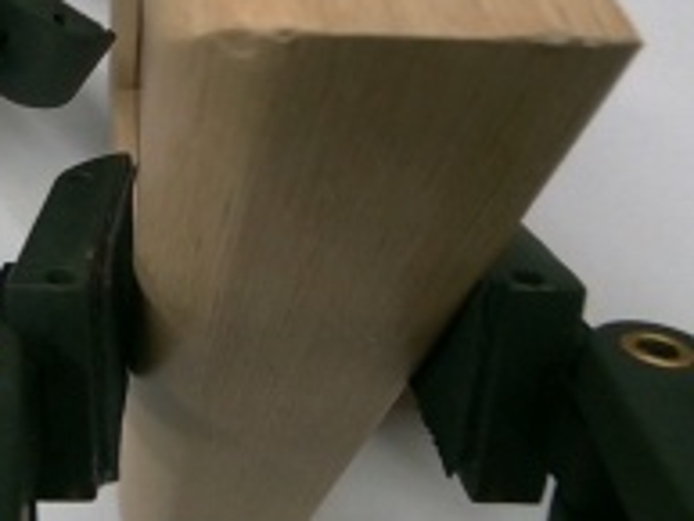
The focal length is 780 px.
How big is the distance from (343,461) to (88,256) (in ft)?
0.155

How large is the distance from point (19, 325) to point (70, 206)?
1.8 centimetres

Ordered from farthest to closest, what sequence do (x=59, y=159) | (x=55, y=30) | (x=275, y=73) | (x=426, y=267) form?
(x=59, y=159) > (x=55, y=30) > (x=426, y=267) > (x=275, y=73)

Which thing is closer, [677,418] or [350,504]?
[677,418]

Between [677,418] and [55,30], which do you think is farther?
[55,30]

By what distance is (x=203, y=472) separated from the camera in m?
0.100

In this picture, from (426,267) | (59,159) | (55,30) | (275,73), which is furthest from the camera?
(59,159)

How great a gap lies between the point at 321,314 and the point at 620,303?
0.117 metres

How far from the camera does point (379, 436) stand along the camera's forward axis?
0.535ft

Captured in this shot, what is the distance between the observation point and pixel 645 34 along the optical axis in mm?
218

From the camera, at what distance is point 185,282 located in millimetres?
70

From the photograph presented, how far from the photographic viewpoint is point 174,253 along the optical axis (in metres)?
0.067

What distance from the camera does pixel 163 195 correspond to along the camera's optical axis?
6.4 cm

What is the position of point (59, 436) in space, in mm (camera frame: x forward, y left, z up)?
(71, 27, -17)

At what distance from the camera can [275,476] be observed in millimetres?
104

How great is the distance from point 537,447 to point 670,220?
0.122 meters

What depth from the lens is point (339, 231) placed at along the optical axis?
0.066 metres

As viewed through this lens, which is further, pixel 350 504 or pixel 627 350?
pixel 350 504

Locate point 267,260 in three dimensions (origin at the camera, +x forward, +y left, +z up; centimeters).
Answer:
(6.7, 0.7, 0.0)

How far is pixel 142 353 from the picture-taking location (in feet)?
0.274

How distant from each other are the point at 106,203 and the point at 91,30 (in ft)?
0.245

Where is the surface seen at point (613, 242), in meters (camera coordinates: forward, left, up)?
(0.185, -0.057, 0.005)
